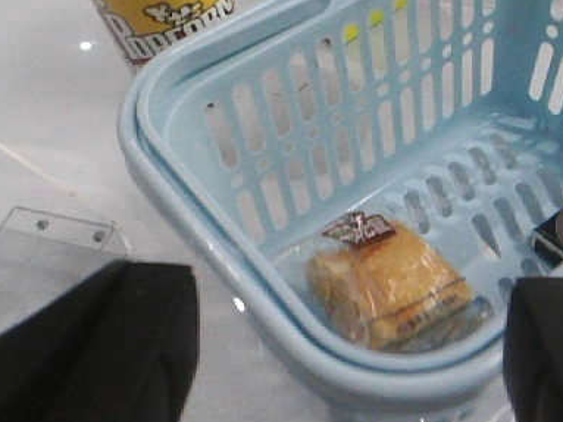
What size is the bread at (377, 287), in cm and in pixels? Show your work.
Physical size ≈ 7.4 cm
Endpoints: (330, 315), (438, 253)
Size in the image = √((438 - 330)² + (315 - 253)²) = 125 px
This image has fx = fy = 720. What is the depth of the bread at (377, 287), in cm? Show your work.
Depth = focal length · physical size / size in the image = 720 · 7.4 / 125 = 42.6 cm
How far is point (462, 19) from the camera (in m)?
0.490
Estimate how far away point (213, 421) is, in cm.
42.9
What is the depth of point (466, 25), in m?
0.494
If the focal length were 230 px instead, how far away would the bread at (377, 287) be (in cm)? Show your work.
Depth = focal length · physical size / size in the image = 230 · 7.4 / 125 = 13.6 cm
